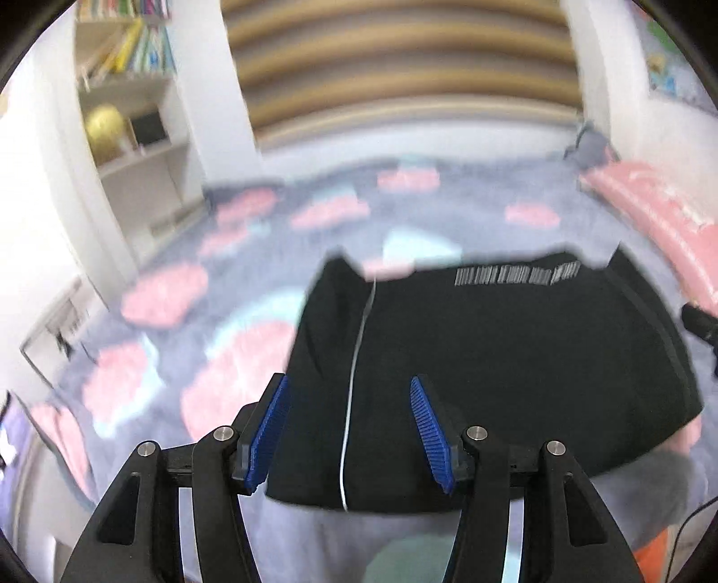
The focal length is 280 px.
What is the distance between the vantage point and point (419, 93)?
2.511 ft

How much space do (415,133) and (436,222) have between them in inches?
20.87

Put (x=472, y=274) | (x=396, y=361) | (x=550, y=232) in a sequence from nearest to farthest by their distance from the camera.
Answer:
(x=396, y=361) → (x=472, y=274) → (x=550, y=232)

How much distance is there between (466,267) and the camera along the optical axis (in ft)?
1.03

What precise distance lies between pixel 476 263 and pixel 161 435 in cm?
48.1

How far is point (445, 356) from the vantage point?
242 millimetres

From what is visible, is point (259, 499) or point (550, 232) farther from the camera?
point (550, 232)

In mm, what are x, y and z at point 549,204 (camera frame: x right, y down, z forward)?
(555, -288, 608)

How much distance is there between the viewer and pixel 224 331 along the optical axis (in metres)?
0.45

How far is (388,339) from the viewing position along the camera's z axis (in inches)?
10.90

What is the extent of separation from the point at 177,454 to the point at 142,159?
1.18 meters

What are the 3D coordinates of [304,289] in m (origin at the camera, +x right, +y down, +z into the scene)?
(-0.090, -0.030, 0.499)

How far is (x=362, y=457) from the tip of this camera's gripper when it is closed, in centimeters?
10.4

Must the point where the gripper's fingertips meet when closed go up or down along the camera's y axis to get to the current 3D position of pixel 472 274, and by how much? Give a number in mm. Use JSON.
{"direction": "up", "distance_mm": 72}

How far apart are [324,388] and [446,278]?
0.19 m

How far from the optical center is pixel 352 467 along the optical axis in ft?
0.62

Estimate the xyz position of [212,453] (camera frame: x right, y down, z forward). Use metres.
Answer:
(-0.040, 0.041, 0.062)

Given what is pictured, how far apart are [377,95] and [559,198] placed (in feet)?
2.34

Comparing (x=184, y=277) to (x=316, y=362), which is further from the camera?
(x=184, y=277)

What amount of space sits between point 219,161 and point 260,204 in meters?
0.34

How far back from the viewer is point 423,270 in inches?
13.38

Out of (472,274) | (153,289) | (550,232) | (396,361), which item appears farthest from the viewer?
(153,289)

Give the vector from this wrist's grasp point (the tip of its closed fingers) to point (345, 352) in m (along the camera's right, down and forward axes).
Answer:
(-0.008, 0.013, 0.149)

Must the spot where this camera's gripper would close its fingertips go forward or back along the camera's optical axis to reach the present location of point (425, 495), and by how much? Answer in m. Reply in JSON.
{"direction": "forward", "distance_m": 0.033}

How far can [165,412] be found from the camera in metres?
0.32

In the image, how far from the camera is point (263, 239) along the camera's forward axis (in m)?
0.73

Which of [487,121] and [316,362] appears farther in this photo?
[487,121]
